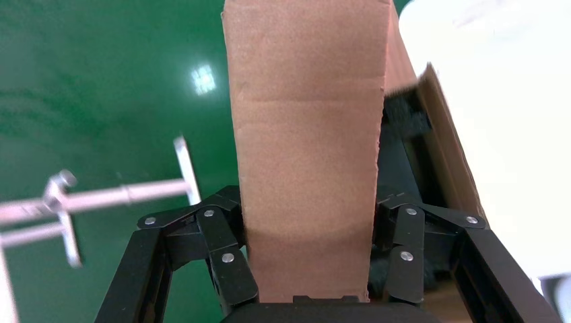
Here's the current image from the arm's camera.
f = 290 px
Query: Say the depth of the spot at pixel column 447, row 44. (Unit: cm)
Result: 56.2
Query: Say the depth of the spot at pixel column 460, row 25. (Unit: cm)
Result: 55.1
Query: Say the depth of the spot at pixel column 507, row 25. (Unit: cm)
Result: 53.0
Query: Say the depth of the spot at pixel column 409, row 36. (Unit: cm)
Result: 57.8
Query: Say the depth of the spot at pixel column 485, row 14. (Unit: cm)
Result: 53.7
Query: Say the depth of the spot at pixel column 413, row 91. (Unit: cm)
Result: 44.8
